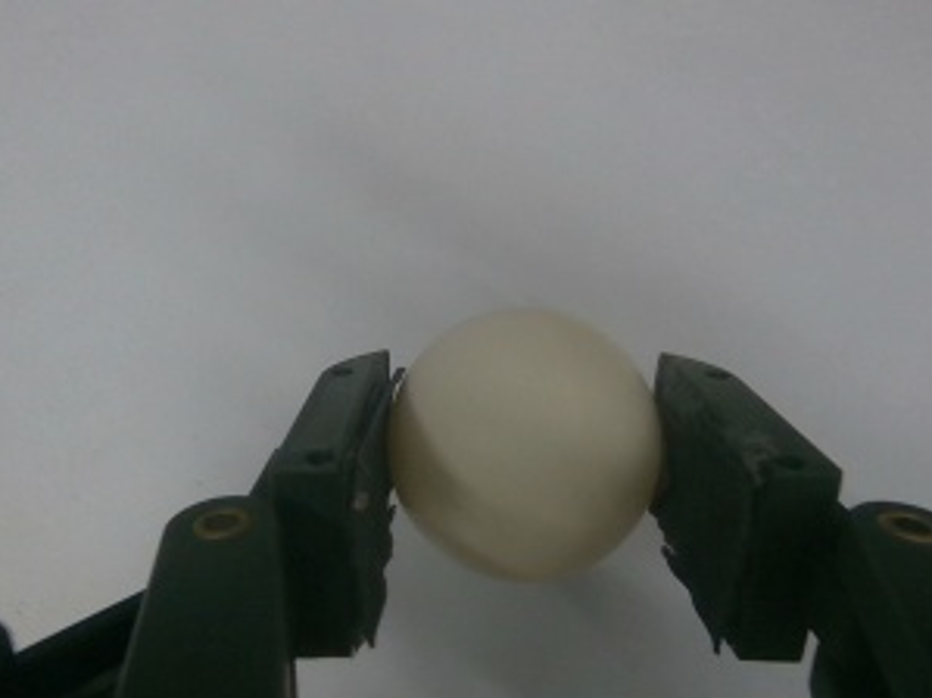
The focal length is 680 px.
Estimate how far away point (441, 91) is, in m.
0.193
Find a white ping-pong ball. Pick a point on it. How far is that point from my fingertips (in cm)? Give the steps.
Where the fingertips would meet: at (507, 412), depth ≈ 11.2 cm
White ping-pong ball: at (522, 447), depth ≈ 8.7 cm
Forward = object depth − fingertip depth = 8.7 − 11.2 = -2.5 cm
Right of the fingertips ≈ 0.0 cm
Down from the fingertips ≈ 0.3 cm
Distance = √(forward² + right² + down²) = √((-2.5)² + 0.0² + 0.3²) = 2.5 cm
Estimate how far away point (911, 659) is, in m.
0.054
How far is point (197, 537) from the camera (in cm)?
6.8
